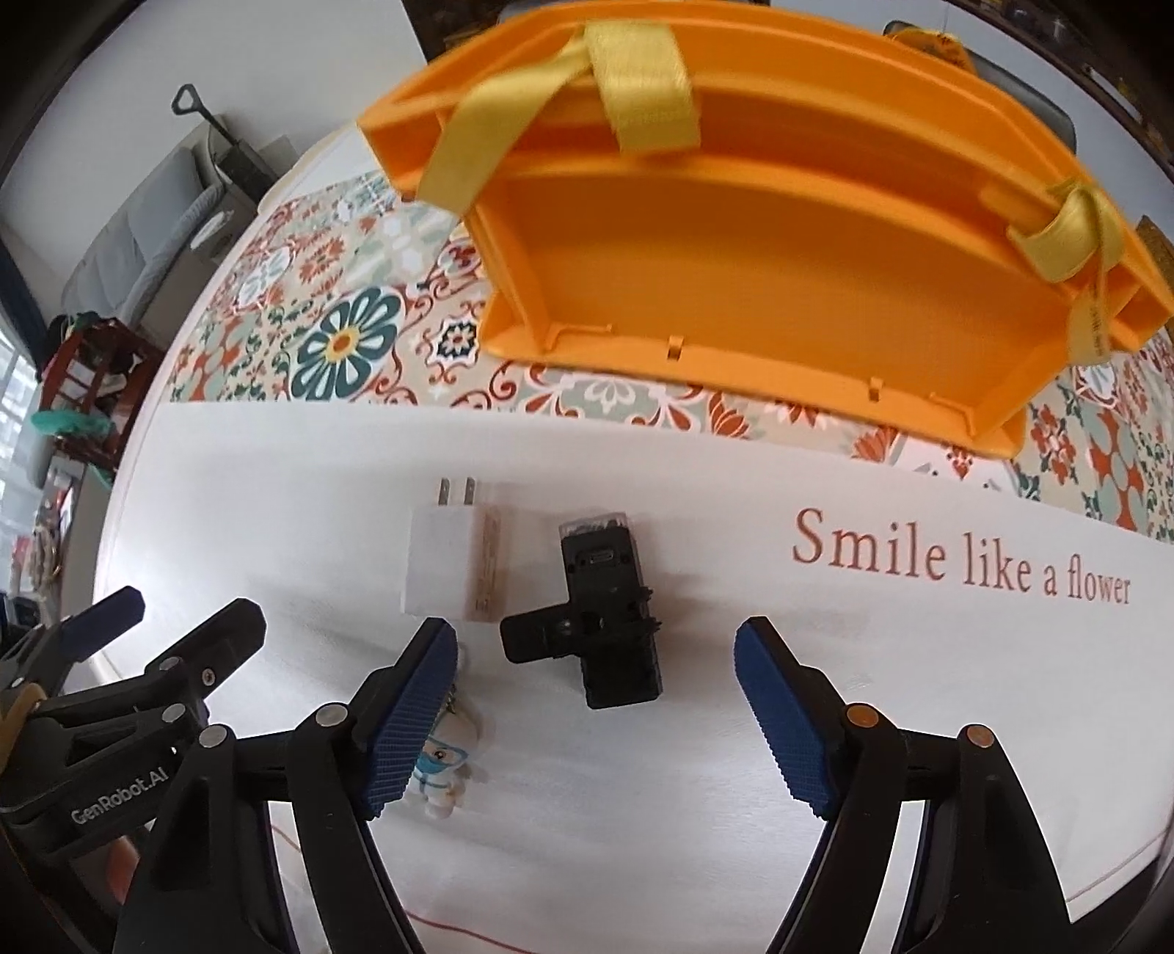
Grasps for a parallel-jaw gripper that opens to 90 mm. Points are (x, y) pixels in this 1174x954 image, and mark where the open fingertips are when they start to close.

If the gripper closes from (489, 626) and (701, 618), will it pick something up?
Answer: Yes

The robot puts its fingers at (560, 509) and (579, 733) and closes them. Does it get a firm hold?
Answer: Yes

